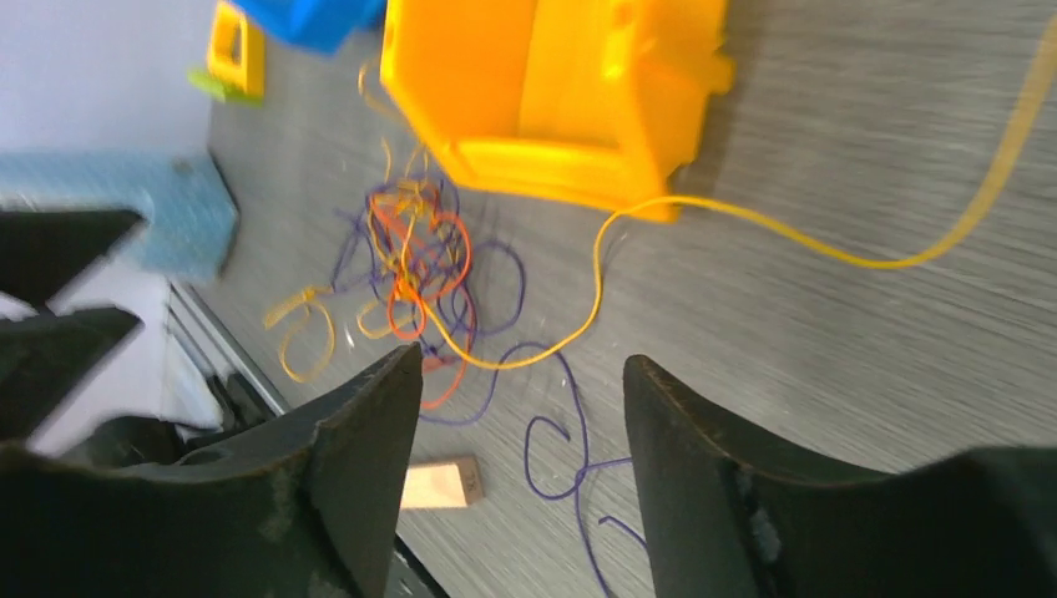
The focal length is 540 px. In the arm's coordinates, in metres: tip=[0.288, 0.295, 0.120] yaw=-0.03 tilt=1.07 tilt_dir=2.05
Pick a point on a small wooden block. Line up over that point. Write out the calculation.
Small wooden block: pixel (441, 485)
Going straight down, the gripper lands at: (687, 340)
Offset right in the image ~ -0.147 m
Offset up in the image ~ -0.092 m
Image right, in the arm's axes = (cos(yaw), sin(yaw)) = (cos(-0.03), sin(-0.03)) = (1.000, -0.030)
Image up, in the arm's axes = (-sin(yaw), cos(yaw)) = (0.030, 1.000)
Move = offset right * image right + offset up * image up = -0.147 * (1.000, -0.030) + (-0.092) * (0.030, 1.000) = (-0.150, -0.088) m
New position = tip + move = (0.288, 0.295) + (-0.150, -0.088) = (0.138, 0.207) m
Length of the move = sqrt((-0.150)**2 + (-0.088)**2) = 0.174 m
Lined up before the move (within 0.02 m)? 0.174 >= 0.02, so no
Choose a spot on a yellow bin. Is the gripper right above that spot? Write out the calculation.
Yellow bin: pixel (549, 90)
Going straight down, the gripper lands at: (687, 340)
Offset right in the image ~ -0.068 m
Offset up in the image ~ 0.119 m
Image right, in the arm's axes = (cos(yaw), sin(yaw)) = (cos(-0.03), sin(-0.03)) = (1.000, -0.030)
Image up, in the arm's axes = (-sin(yaw), cos(yaw)) = (0.030, 1.000)
Move = offset right * image right + offset up * image up = -0.068 * (1.000, -0.030) + 0.119 * (0.030, 1.000) = (-0.064, 0.121) m
New position = tip + move = (0.288, 0.295) + (-0.064, 0.121) = (0.224, 0.416) m
Length of the move = sqrt((-0.064)**2 + 0.121**2) = 0.137 m
Lined up (within 0.02 m)? 0.137 >= 0.02, so no
